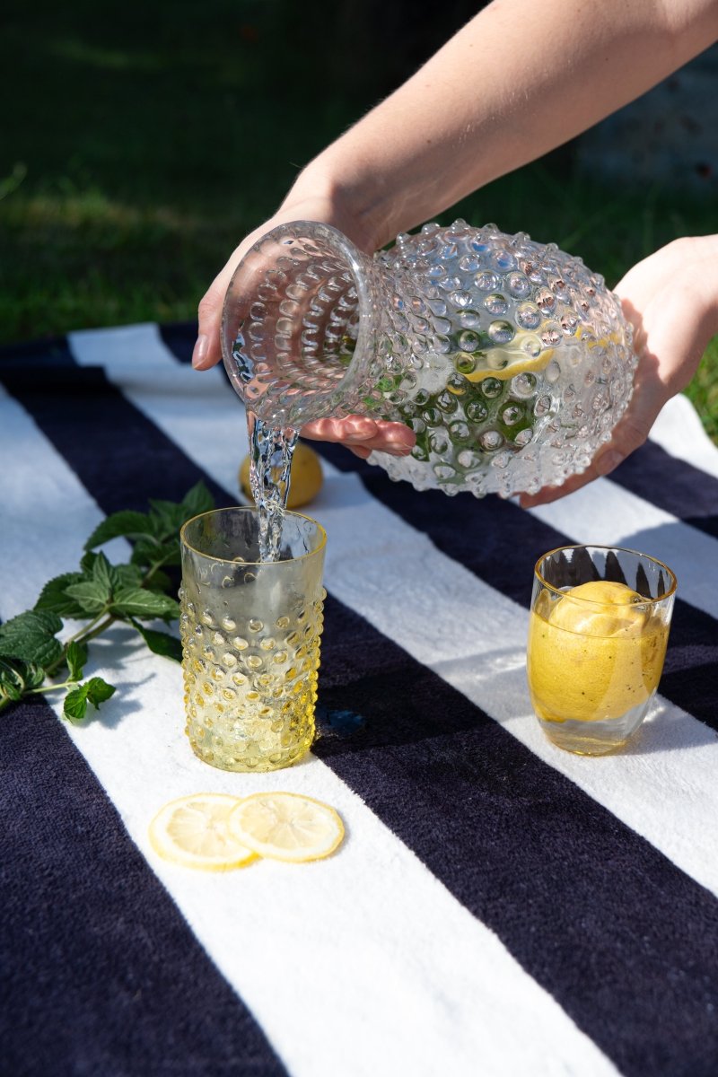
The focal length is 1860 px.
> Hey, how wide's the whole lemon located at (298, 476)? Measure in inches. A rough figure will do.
Around 2 in, I'd say.
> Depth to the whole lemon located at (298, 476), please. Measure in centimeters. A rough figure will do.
It's 123 cm away.
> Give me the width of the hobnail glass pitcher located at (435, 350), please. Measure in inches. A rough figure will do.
Probably around 5 in.
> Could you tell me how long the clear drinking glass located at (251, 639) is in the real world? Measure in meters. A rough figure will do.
Maybe 0.13 m.
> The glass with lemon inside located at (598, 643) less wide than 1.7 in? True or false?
False
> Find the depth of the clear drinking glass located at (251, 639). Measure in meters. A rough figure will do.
Roughly 0.90 m from the viewpoint.
